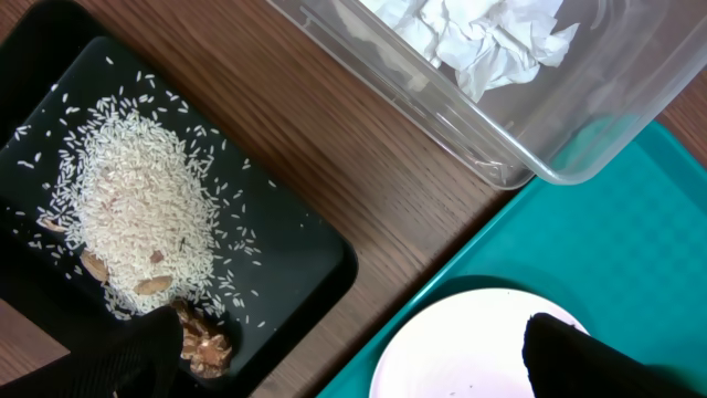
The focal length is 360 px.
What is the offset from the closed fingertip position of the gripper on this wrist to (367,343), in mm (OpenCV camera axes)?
(11, 79, 187)

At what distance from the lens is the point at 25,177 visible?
0.878 ft

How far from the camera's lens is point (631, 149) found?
0.919 feet

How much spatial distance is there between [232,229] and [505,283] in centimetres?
22.1

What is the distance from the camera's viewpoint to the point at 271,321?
0.287 meters

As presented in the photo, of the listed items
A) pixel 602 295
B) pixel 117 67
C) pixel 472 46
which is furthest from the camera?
pixel 602 295

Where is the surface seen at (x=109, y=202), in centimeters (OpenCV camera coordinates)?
(-18.5, 0.2, 26.9)

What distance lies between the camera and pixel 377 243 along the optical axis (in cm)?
28.5

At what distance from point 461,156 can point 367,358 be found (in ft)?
0.586

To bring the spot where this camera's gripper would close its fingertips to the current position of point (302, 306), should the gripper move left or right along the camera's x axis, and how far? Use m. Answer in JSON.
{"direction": "left", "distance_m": 0.041}

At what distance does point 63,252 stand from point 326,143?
0.221m

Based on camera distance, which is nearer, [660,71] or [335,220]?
[660,71]

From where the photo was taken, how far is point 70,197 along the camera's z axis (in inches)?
10.59

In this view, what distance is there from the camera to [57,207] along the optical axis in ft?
0.886

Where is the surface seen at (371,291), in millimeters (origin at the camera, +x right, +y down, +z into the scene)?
(14, 73, 289)

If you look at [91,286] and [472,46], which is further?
[91,286]

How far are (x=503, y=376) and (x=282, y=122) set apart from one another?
270 millimetres

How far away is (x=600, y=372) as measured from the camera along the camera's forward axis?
0.220 ft

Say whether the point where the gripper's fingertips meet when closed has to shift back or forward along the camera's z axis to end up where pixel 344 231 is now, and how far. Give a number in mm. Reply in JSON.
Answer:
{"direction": "forward", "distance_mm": 188}

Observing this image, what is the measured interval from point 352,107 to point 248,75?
3.24 inches

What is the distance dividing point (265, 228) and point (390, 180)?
0.103 meters

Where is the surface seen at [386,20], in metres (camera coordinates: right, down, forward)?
(0.022, -0.127, 0.253)

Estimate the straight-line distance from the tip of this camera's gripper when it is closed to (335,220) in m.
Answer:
0.188

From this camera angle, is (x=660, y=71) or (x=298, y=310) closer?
(x=660, y=71)

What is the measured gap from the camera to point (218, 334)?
0.910ft

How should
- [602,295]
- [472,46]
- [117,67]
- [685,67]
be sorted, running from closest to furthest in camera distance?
1. [685,67]
2. [472,46]
3. [117,67]
4. [602,295]

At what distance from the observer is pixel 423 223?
28.4 centimetres
